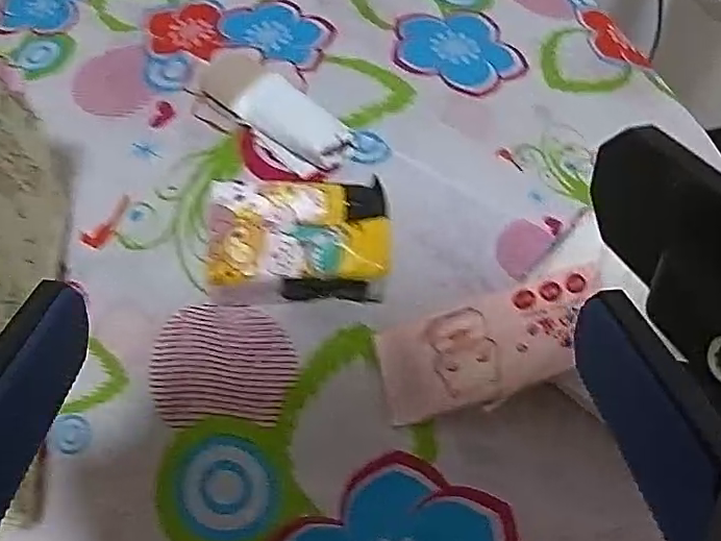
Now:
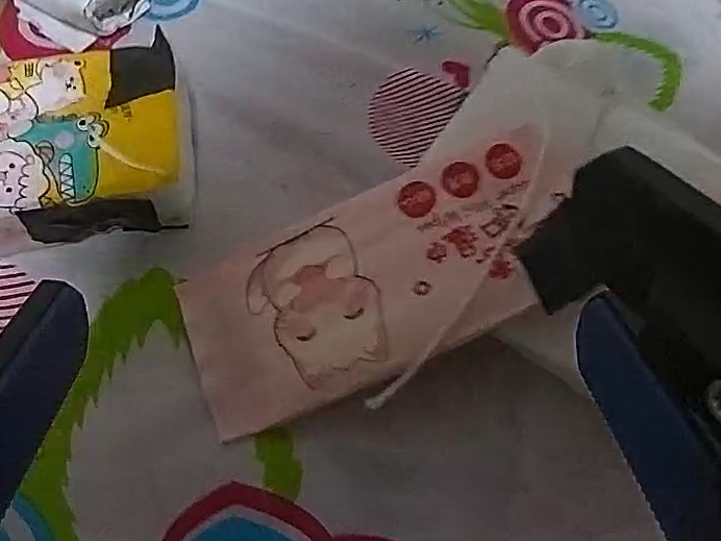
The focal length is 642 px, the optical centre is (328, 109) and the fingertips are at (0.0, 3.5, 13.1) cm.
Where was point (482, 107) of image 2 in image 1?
[566, 249]
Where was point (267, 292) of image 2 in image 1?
[432, 342]
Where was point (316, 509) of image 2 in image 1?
[443, 470]
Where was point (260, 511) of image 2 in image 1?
[411, 468]
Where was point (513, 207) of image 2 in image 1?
[577, 309]
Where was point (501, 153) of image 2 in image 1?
[575, 279]
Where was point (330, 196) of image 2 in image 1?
[472, 293]
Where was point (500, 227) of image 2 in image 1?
[569, 320]
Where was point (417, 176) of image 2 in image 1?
[525, 287]
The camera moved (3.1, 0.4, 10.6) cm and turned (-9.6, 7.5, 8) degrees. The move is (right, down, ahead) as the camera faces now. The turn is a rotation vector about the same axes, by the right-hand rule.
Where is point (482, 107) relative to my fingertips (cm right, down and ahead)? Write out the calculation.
Match in image 1: (566, 249)
Lens distortion: too large to triangulate
Depth ≈ 15.4 cm
Right of the camera = (x - centre x) · depth / focal length = (482 - 328) · 15.4 / 642 = 3.7 cm
Down from the camera = (y - centre y) · depth / focal length = (107 - 109) · 15.4 / 642 = 0.0 cm
From the fingertips = (right, down, depth) - fingertips = (3.7, 0.0, 15.4) - (0.0, 3.5, 13.1) = (3.7, -3.5, 2.3) cm
Would the fingertips close on that exact spot? no
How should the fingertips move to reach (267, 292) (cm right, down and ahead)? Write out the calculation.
Match in image 1: (432, 342)
Lens distortion: too large to triangulate
Depth ≈ 13.6 cm
Right of the camera = (x - centre x) · depth / focal length = (267 - 328) · 13.6 / 642 = -1.3 cm
Down from the camera = (y - centre y) · depth / focal length = (292 - 109) · 13.6 / 642 = 3.9 cm
From the fingertips = (right, down, depth) - fingertips = (-1.3, 3.9, 13.6) - (0.0, 3.5, 13.1) = (-1.3, 0.4, 0.5) cm
Would the fingertips close on that exact spot? yes
